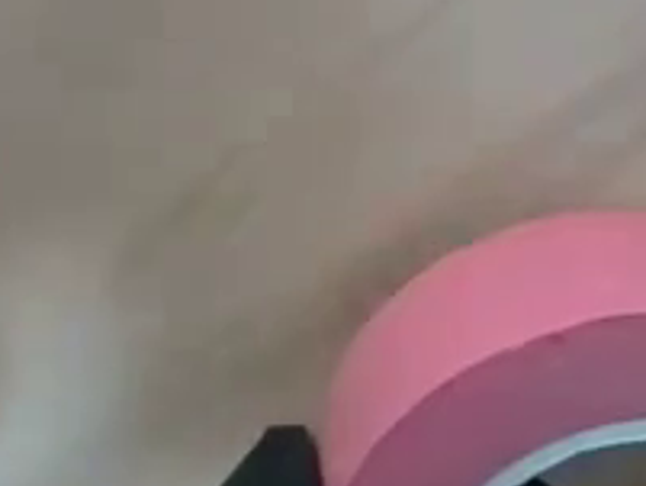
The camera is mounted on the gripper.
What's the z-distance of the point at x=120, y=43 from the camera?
10.3 centimeters.
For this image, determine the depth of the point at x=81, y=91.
10.4 centimeters.
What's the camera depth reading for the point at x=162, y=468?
11.5 centimeters.
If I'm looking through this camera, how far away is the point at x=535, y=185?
11.0 centimeters.
